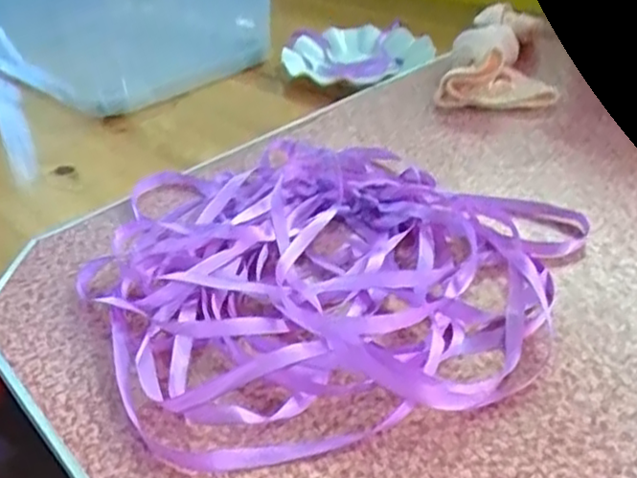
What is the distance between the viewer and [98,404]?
35.0 cm

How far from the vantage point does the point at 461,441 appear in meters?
0.319

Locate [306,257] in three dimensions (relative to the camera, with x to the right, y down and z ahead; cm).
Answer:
(-0.8, 1.2, 43.6)

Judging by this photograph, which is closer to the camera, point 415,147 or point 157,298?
point 157,298

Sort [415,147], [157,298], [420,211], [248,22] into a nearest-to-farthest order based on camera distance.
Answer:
[157,298] → [420,211] → [415,147] → [248,22]

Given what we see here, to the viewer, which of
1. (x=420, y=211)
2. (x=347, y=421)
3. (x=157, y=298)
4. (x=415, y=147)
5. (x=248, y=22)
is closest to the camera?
(x=347, y=421)

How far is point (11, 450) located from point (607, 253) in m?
1.215

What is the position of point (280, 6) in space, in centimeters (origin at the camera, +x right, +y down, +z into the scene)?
(-6.5, -39.7, 110.3)

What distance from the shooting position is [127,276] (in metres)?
0.424

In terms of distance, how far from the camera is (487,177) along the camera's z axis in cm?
51.4

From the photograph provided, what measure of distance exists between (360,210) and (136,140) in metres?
0.297

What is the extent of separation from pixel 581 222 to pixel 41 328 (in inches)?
14.24

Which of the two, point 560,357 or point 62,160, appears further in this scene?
point 62,160

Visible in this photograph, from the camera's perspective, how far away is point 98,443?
0.328 meters

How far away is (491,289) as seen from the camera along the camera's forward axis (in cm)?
40.7

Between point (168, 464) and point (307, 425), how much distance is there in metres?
0.070

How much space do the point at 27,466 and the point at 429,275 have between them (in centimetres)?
116.3

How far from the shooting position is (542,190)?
495 millimetres

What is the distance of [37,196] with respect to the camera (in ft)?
2.024

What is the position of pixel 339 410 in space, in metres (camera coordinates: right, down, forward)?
(0.011, 0.088, 0.340)

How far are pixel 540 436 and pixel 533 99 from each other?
0.377m

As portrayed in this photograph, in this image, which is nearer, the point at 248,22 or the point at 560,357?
the point at 560,357

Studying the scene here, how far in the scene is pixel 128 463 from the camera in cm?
31.8
